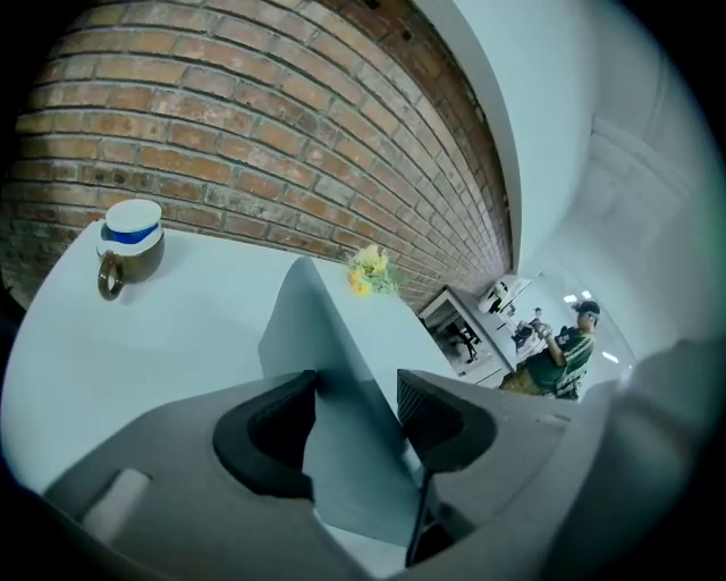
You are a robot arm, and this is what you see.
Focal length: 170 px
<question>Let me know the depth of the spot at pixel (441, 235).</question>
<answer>around 79.0 centimeters</answer>
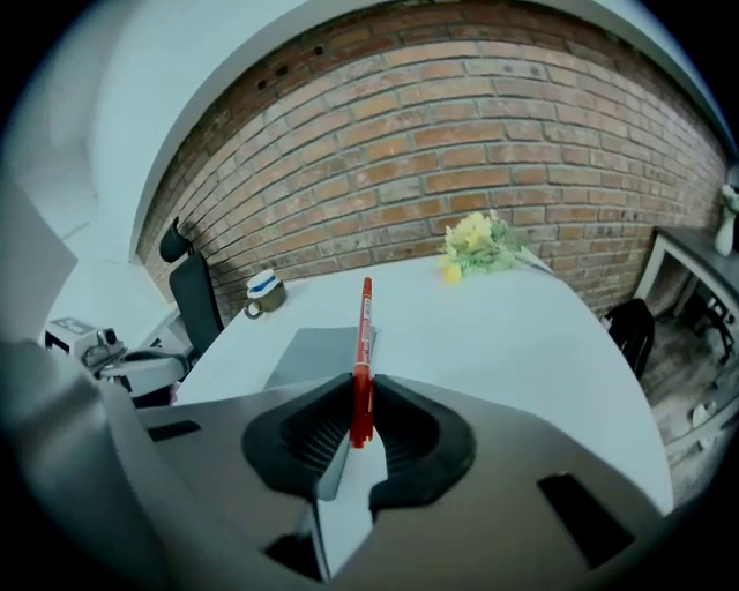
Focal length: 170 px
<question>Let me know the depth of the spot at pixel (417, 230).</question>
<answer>around 48.0 centimeters</answer>
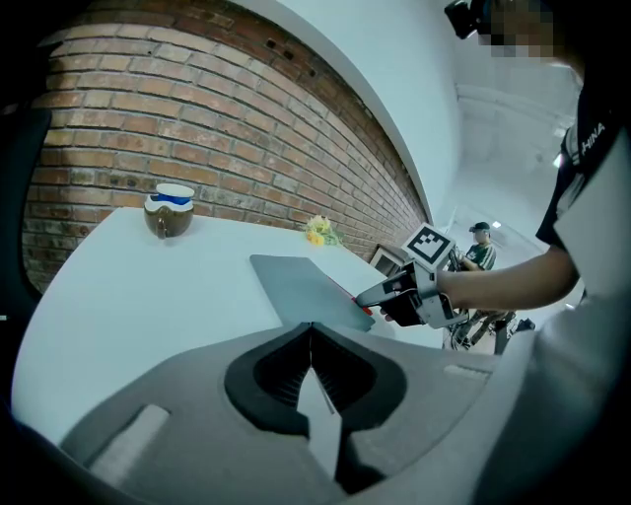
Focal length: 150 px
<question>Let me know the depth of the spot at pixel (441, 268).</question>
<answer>around 18.3 centimeters</answer>
